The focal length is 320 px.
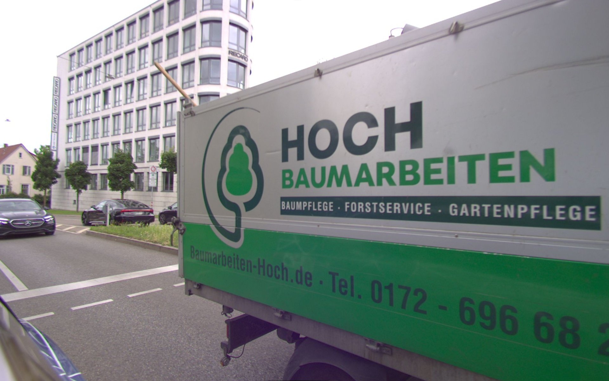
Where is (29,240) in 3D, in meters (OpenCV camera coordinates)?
(-9.59, 1.75, 11.24)

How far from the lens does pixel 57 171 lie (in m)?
48.0

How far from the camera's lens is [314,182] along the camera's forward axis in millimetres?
1463

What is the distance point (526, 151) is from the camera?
3.50 ft

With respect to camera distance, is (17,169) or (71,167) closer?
(71,167)

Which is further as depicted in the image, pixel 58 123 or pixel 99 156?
pixel 58 123

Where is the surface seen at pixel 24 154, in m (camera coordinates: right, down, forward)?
(-53.31, -6.63, 61.22)

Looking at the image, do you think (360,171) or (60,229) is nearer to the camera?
(360,171)

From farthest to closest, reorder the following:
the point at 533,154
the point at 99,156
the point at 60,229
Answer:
1. the point at 99,156
2. the point at 60,229
3. the point at 533,154

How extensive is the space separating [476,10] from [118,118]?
44.5 metres

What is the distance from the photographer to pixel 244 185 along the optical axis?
84.7 inches

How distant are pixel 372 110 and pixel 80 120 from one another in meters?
53.6

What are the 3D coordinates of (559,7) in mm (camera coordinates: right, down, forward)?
(824, -563, 1005)

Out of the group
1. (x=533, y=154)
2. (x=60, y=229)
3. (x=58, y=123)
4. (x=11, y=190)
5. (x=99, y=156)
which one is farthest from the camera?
(x=11, y=190)

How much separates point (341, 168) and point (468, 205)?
510 millimetres

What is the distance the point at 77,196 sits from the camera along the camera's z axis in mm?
38438

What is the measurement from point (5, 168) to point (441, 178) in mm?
80124

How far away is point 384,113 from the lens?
4.27 feet

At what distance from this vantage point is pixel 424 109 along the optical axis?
1249 mm

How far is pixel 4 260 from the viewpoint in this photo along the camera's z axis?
295 inches

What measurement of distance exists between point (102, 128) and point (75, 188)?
8080mm

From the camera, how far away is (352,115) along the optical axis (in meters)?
1.38

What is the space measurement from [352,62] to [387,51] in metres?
0.22
